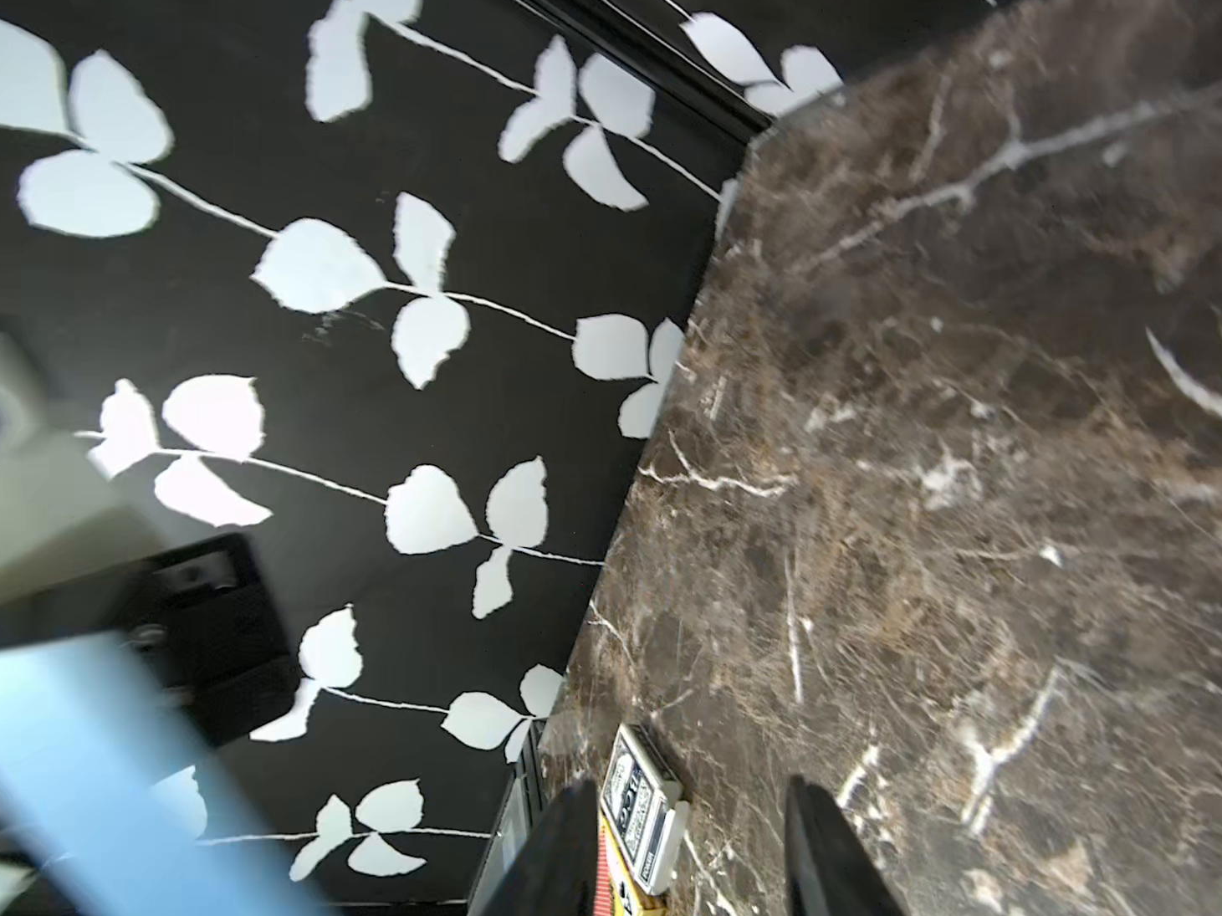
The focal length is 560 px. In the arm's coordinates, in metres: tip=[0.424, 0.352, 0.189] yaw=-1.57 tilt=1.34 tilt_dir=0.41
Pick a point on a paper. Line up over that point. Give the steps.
Paper: pixel (60, 753)
Spot straight below the gripper: (1193, 863)
Gap right in the image ≈ -0.134 m
Gap up in the image ≈ 0.018 m
Image right, in the arm's axes = (cos(yaw), sin(yaw)) = (cos(-1.57), sin(-1.57)) = (0.001, -1.000)
Image up, in the arm's axes = (-sin(yaw), cos(yaw)) = (1.000, 0.001)
Move = gap right * image right + gap up * image up = -0.134 * (0.001, -1.000) + 0.018 * (1.000, 0.001) = (0.018, 0.134) m
New position = tip + move = (0.424, 0.352) + (0.018, 0.134) = (0.442, 0.486) m
Length of the move = sqrt(0.018^2 + 0.134^2) = 0.135 m
Lined up before the move (within 0.02 m)? 0.135 >= 0.02, so no
